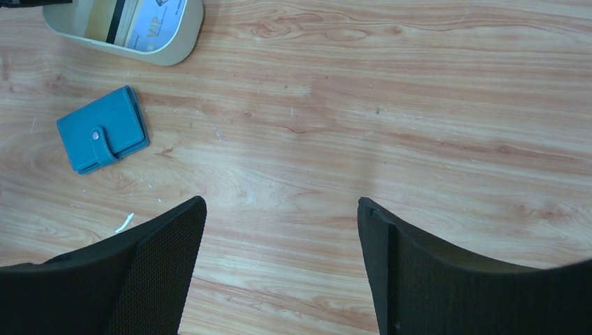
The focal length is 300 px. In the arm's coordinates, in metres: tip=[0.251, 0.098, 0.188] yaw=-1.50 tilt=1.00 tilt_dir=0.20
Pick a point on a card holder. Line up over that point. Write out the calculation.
Card holder: at (101, 129)
Going straight down, the gripper lands at: (320, 203)
Offset right in the picture ≈ -0.257 m
Offset up in the picture ≈ 0.085 m
Picture right, in the arm's axes = (cos(yaw), sin(yaw)) = (cos(-1.50), sin(-1.50)) = (0.071, -0.997)
Picture up, in the arm's axes = (-sin(yaw), cos(yaw)) = (0.997, 0.071)
Move = offset right · picture right + offset up · picture up = -0.257 · (0.071, -0.997) + 0.085 · (0.997, 0.071) = (0.066, 0.262) m
New position = tip + move = (0.251, 0.098) + (0.066, 0.262) = (0.317, 0.360) m
Distance to move = √(0.066² + 0.262²) = 0.270 m
Lined up before the move (within 0.02 m)? 0.270 ≥ 0.02, so no
